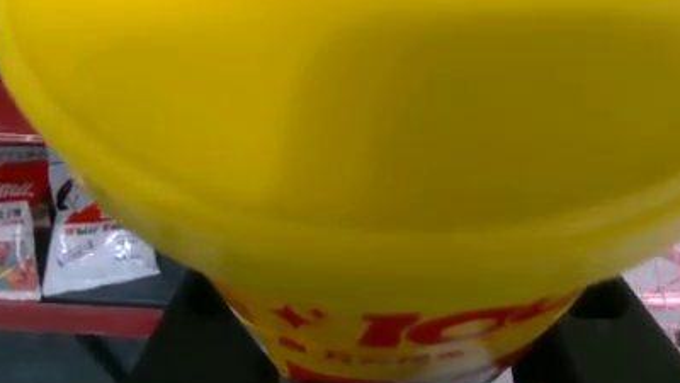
- From where this photo was taken, how far away is the spot at pixel [4, 375] in metres? Just the number.
= 1.021
- What's nearer the camera in this picture, the spot at pixel [39, 303] or the spot at pixel [104, 370]?
= spot at pixel [39, 303]
- how far apart the spot at pixel [72, 353] and the spot at pixel [4, 375]
[metres] Just the number.
= 0.121
- From the camera, how far is the spot at pixel [33, 320] in metres? Just the number.
= 0.697
- is the spot at pixel [39, 293] nearer to camera compared to the spot at pixel [87, 356]
(Y/N)
= Y
